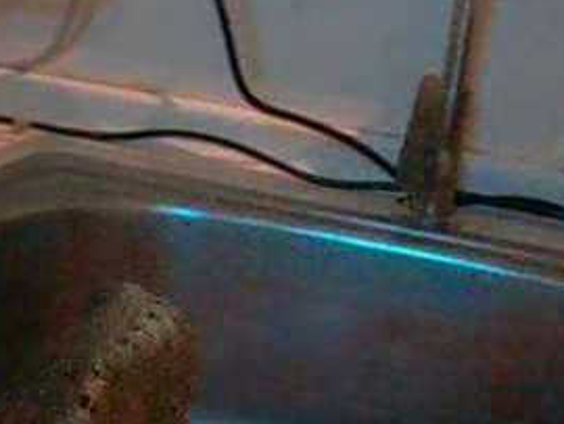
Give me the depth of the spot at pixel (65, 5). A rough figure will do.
24 inches.
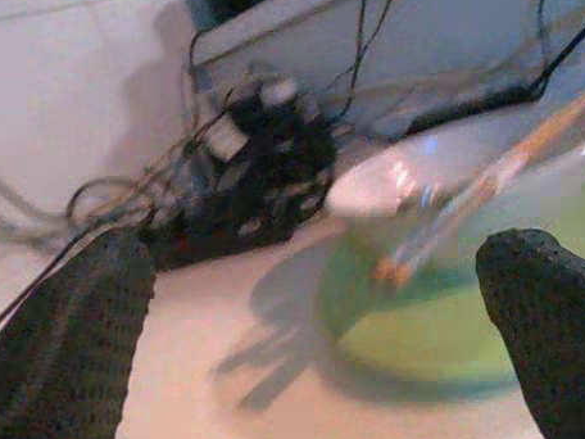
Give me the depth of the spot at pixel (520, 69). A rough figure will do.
23 inches.
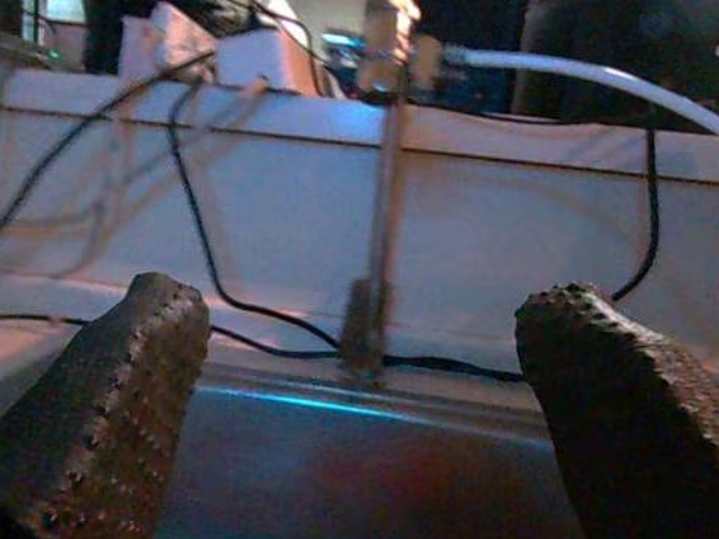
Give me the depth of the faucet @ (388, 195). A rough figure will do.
19 inches.
